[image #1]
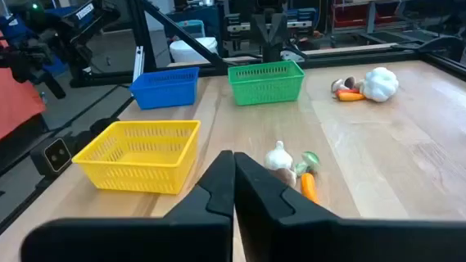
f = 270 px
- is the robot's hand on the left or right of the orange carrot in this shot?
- left
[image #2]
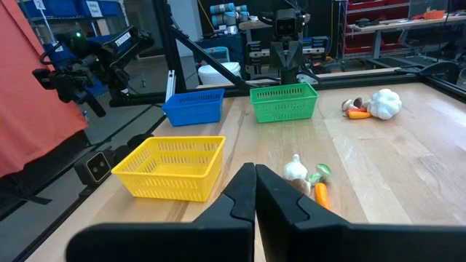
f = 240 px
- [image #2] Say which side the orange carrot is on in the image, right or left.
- right
